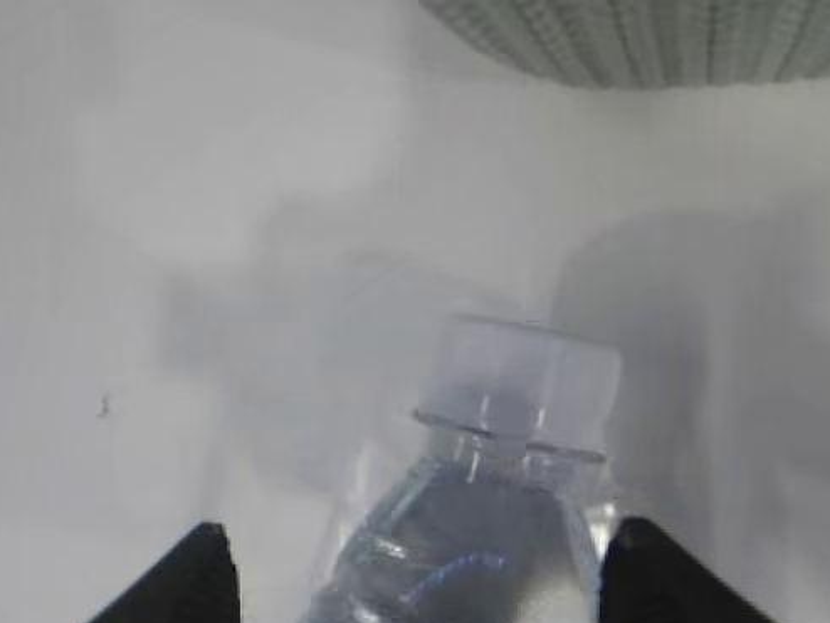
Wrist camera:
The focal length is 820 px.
[request] Is the white cap at <528, 385> to the gripper's left or to its right?
[A] right
[B] left
[reply] A
[request] State the distance between the gripper fingertips and the perforated green basket at <614, 57>.
[A] 5.3 cm
[B] 8.6 cm
[reply] B
[request] Forward distance along the gripper's pointing direction, fingertips to the white cap at <528, 385>?
[A] 5.0 cm
[B] 14.1 cm
[C] 3.0 cm
[D] 8.4 cm
[reply] A
